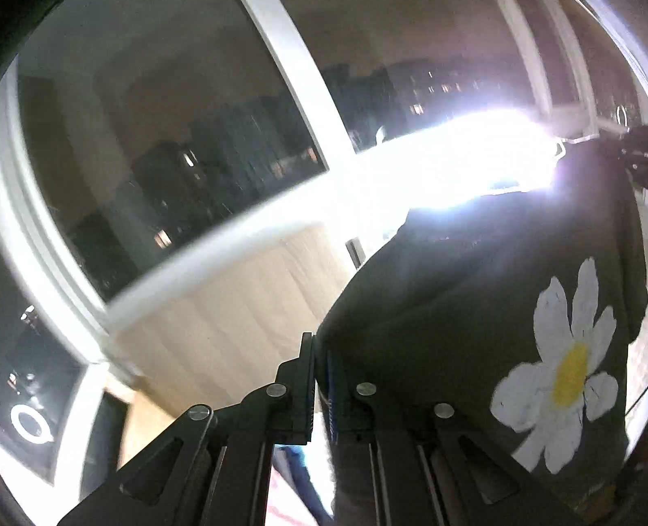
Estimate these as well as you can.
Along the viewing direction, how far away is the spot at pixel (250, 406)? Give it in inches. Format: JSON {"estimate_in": 2.5}
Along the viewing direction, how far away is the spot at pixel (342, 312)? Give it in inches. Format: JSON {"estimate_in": 4.5}
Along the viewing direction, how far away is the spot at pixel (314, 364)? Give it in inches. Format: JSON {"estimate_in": 3.8}
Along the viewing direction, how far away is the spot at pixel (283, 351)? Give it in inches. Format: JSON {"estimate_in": 23.4}
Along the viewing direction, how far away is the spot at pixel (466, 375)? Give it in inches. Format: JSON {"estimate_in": 3.2}
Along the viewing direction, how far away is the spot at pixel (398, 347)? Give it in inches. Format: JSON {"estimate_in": 3.9}
